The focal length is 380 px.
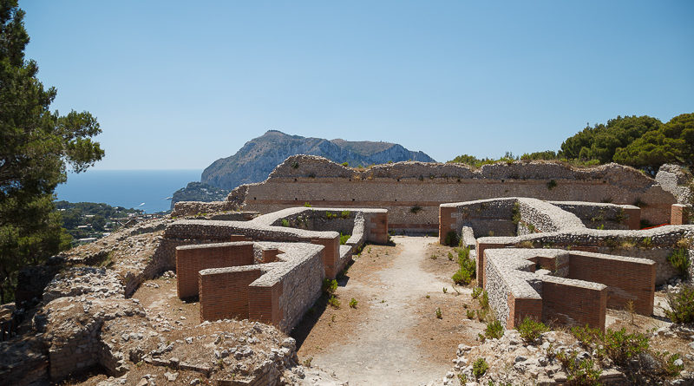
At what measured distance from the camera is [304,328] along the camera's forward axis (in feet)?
27.4

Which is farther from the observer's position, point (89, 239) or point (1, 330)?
point (89, 239)

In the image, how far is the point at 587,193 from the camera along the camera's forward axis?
67.4ft

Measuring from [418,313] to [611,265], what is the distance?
4.63 metres

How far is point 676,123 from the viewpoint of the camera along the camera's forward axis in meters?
26.3

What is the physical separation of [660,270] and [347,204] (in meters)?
14.2

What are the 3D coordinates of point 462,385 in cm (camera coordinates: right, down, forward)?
(169, 281, 556)

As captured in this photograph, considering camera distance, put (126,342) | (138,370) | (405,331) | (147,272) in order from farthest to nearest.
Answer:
(147,272)
(405,331)
(126,342)
(138,370)

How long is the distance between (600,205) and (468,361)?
12.8 meters

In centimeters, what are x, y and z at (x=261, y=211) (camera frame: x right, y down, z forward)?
(-499, 106, 2225)

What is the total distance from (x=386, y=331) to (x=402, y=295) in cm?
231

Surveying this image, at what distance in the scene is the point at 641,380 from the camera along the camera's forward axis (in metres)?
5.04

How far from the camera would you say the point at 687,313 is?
6.62 metres

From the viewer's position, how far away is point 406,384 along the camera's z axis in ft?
20.3

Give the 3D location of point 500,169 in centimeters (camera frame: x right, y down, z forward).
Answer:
(840, -128, 2077)

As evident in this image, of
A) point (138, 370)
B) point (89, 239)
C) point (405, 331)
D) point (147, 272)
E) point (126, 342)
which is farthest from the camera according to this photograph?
point (89, 239)

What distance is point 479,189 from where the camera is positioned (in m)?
20.7

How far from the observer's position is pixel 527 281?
740cm

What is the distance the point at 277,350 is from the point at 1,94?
845 centimetres

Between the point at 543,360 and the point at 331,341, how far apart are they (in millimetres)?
4049

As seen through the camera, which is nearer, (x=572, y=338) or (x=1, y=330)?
(x=572, y=338)

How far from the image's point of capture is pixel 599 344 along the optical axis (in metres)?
5.35

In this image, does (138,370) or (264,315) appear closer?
(138,370)
